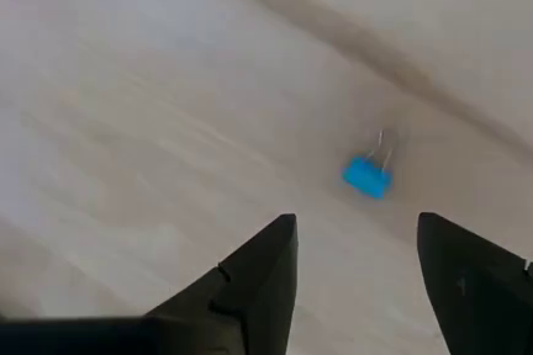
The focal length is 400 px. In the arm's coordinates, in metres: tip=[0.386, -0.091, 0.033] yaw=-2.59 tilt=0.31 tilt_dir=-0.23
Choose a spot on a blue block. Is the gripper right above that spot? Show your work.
Blue block: at (367, 175)
Where the gripper would land: (367, 199)
Offset right in the picture ~ 0.001 m
Offset up in the picture ~ 0.009 m
Picture right, in the arm's axes = (cos(yaw), sin(yaw)) = (cos(-2.59), sin(-2.59)) = (-0.852, -0.524)
Picture up, in the arm's axes = (-sin(yaw), cos(yaw)) = (0.524, -0.852)
Move = offset right * picture right + offset up * picture up = 0.001 * (-0.852, -0.524) + 0.009 * (0.524, -0.852) = (0.004, -0.008) m
New position = tip + move = (0.386, -0.091) + (0.004, -0.008) = (0.390, -0.099) m
Distance to move = sqrt(0.004**2 + (-0.008)**2) = 0.009 m
Lined up (within 0.02 m)? 0.009 < 0.02, so yes
